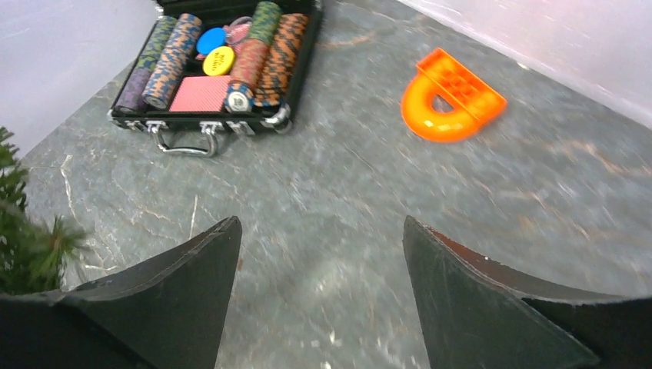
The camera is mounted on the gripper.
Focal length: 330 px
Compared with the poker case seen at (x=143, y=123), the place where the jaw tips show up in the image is lower.
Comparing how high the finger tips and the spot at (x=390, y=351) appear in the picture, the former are higher.
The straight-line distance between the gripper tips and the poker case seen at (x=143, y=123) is 0.416m.
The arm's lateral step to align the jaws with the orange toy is 0.127m right.
